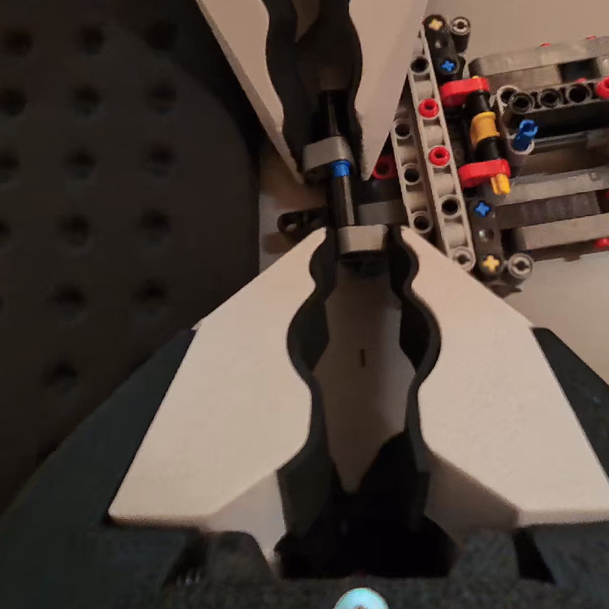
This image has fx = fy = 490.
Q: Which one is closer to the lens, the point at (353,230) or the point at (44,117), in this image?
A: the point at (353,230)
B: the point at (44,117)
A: A: the point at (353,230)
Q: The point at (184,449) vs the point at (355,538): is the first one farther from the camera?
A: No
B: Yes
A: A: No
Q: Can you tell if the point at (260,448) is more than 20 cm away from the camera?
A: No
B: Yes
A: A: No
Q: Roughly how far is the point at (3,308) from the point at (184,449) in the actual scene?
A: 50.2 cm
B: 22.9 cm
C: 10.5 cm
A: C: 10.5 cm
